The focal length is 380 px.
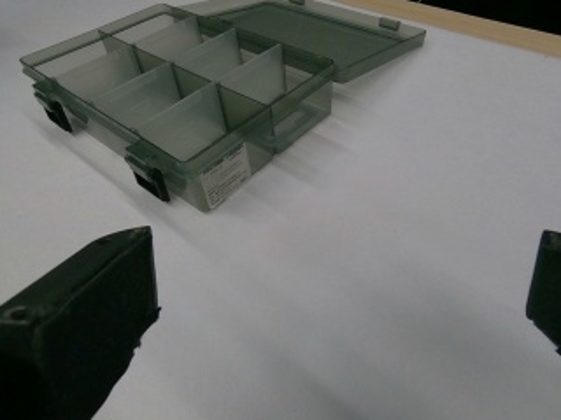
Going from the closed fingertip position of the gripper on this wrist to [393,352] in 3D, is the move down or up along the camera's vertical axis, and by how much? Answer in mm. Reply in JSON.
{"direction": "down", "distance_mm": 56}

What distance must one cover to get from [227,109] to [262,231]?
9.3 centimetres

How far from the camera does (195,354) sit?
0.174 metres

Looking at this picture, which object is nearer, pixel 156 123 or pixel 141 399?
pixel 141 399

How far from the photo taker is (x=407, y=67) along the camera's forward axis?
0.320 metres

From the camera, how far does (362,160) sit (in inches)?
9.79

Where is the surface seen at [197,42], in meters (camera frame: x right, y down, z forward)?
(-0.072, -0.146, 0.336)

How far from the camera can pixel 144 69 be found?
304 millimetres

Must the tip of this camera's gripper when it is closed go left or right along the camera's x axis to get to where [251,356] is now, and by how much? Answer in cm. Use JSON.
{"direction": "left", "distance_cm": 2.8}

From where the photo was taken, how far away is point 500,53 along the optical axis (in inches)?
12.64

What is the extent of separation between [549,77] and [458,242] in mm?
192

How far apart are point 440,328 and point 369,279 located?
0.040 m

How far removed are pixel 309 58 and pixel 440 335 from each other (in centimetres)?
19.8

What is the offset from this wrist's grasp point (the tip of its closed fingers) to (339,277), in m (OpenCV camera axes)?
(0.015, 0.028, 0.080)

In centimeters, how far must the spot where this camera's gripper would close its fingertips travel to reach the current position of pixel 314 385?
8.2

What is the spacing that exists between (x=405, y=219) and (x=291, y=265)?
7.0 centimetres

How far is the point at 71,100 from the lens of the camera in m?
0.259

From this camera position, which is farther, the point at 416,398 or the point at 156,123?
the point at 156,123

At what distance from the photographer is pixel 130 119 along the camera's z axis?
0.884ft

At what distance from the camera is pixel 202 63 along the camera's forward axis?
11.51 inches

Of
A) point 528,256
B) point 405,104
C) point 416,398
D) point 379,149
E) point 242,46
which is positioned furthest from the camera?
point 242,46

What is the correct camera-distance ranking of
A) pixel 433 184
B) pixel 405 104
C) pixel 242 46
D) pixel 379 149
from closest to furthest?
1. pixel 433 184
2. pixel 379 149
3. pixel 405 104
4. pixel 242 46

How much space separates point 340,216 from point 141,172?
117 millimetres

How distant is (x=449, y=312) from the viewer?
172 millimetres

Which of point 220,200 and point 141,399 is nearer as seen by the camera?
point 141,399

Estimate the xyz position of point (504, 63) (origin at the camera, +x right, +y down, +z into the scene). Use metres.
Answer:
(0.188, -0.123, 0.308)

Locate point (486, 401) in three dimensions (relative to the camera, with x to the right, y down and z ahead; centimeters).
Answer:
(8.2, 7.6, 14.6)
